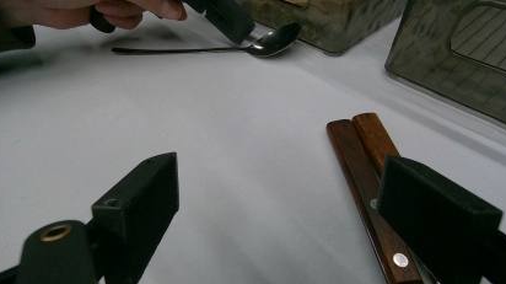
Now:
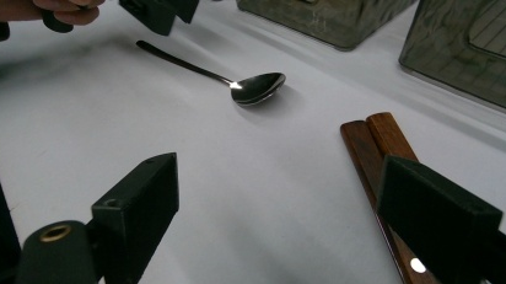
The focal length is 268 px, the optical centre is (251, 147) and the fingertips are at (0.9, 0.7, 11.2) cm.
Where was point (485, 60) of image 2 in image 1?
[467, 69]
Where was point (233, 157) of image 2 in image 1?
[218, 152]
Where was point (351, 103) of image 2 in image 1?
[338, 104]
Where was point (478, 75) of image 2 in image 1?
[459, 83]
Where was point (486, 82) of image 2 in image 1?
[467, 90]
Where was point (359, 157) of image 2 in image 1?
[344, 154]
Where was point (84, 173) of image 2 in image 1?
[61, 163]
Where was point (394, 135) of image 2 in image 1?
[379, 134]
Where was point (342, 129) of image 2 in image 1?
[328, 127]
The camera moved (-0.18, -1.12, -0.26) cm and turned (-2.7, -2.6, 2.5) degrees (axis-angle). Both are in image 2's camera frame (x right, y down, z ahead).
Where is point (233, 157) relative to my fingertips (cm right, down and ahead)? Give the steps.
Match in image 1: (218, 152)
Lens distortion: small, but the shift is too small to rely on once the turn is undone
Depth ≈ 17.2 cm
Right of the camera = (x - centre x) · depth / focal length = (233 - 251) · 17.2 / 268 = -1.2 cm
Down from the camera = (y - centre y) · depth / focal length = (157 - 147) · 17.2 / 268 = 0.6 cm
From the fingertips = (right, down, depth) - fingertips = (-1.2, 0.6, 17.2) - (0.9, 0.7, 11.2) = (-2.1, -0.1, 6.0) cm
Between the fingers? no
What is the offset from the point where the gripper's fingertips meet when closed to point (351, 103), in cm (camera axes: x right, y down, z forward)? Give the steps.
Match in image 1: (338, 104)
Lens distortion: small
Without the rotation = (338, 104) rotated by (2.7, 2.6, -2.5) degrees = (350, 86)
Disparity in y = 86 - 103 = -17 px
Pixels from centre = 86 - 147 = -61 px
Depth = (focal length · move down - pixels from centre · move ahead) / disparity = (268 · (-1.12) - (-61) · (-0.26)) / (-17) = (-300.16 - 15.86) / (-17) = -316.02 / (-17) = 18.6 cm
Right of the camera = (x - centre x) · depth / focal length = (351 - 251) · 18.6 / 268 = 6.9 cm
Down from the camera = (y - centre y) · depth / focal length = (103 - 147) · 18.6 / 268 = -3.1 cm
From the fingertips = (right, down, depth) - fingertips = (6.9, -3.1, 18.6) - (0.9, 0.7, 11.2) = (6.0, -3.8, 7.4) cm
Between the fingers? no
